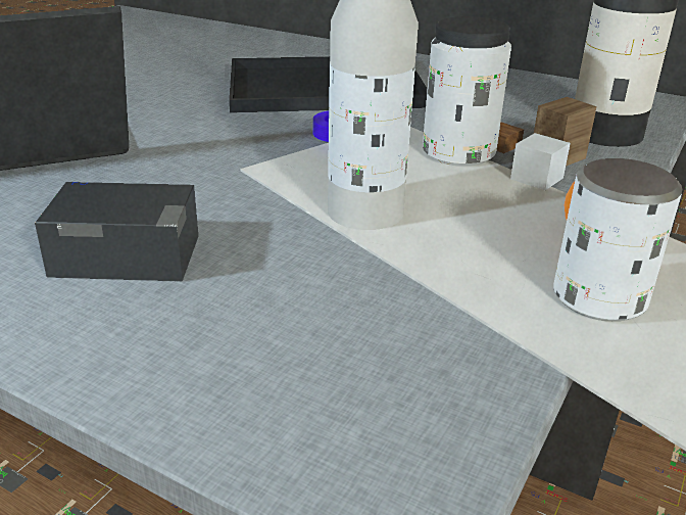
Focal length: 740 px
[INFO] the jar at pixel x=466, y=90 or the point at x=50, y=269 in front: point at x=50, y=269
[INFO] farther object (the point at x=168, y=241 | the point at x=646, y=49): point at x=646, y=49
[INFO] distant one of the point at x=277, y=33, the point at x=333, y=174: point at x=277, y=33
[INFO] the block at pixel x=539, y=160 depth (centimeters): 78
